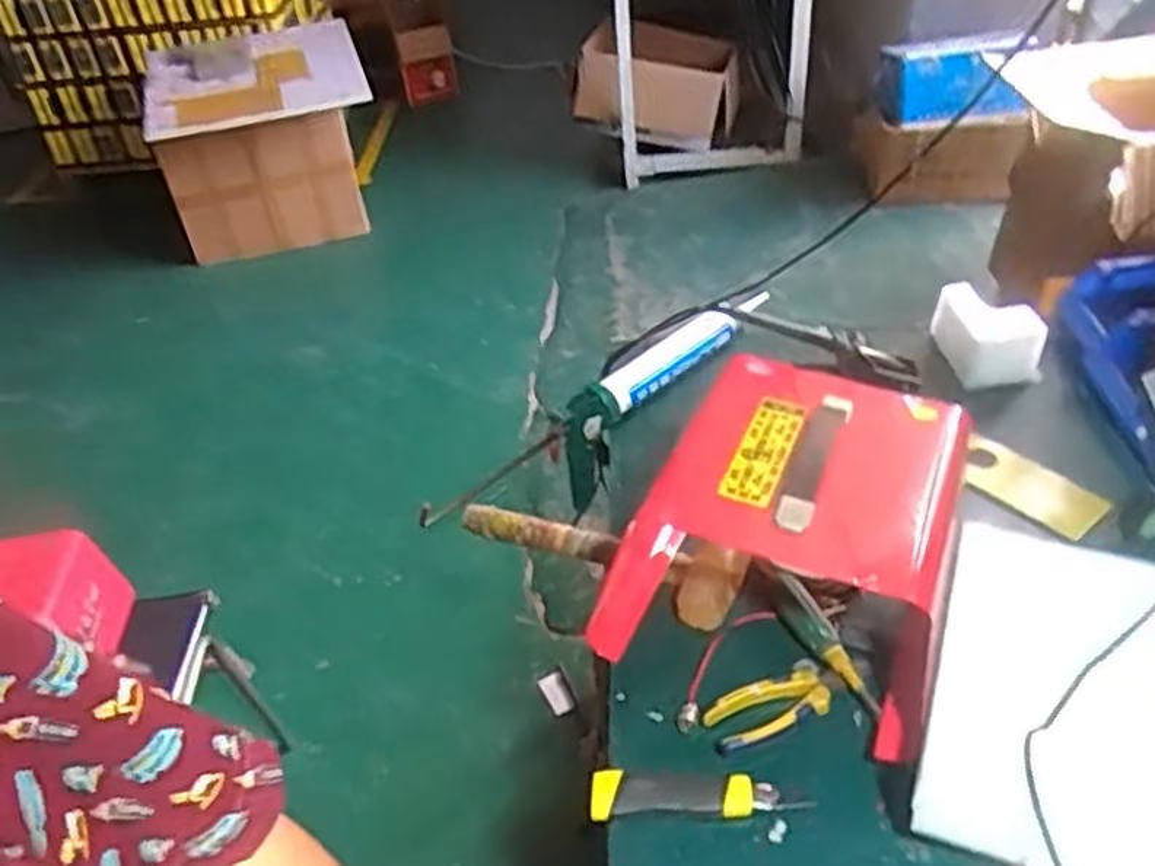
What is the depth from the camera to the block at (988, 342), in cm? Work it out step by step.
Edges: (928, 331), (1048, 331)
Real size parallel to the image plane ≈ 13.6 cm
Apparent size = 1048 - 928 = 120 px
Focal length ≈ 960 px
Depth = focal length * real size / apparent size = 960 * 13.6 / 120 = 108.8 cm
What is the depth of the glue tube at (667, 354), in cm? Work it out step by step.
Edges: (575, 423), (768, 293)
Real size parallel to the image plane ≈ 27.5 cm
Apparent size = sqrt((768 - 575)^2 + (423 - 293)^2) = 233 px
Depth = focal length * real size / apparent size = 960 * 27.5 / 233 = 113.3 cm
